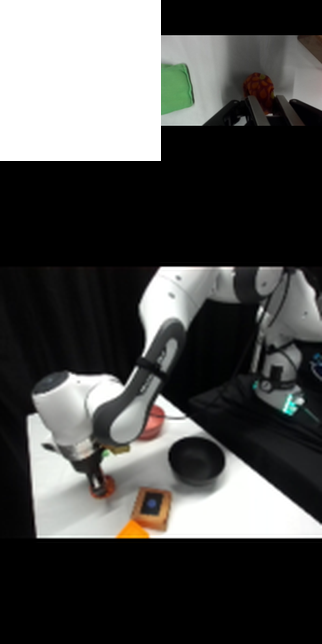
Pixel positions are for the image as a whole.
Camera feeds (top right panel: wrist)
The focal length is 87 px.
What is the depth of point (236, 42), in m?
0.152
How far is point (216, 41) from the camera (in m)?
0.152
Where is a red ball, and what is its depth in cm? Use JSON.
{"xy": [259, 87], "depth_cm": 12.2}
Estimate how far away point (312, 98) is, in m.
0.179
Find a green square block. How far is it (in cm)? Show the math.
Position in the image: (175, 88)
Edge pixels: (177, 64), (177, 109)
Size in pixels = 109 − 64 = 45 px
Real size ≈ 8.1 cm
Depth = focal length × real size ÷ size in pixels = 87 × 8.1 ÷ 45 = 15.7 cm
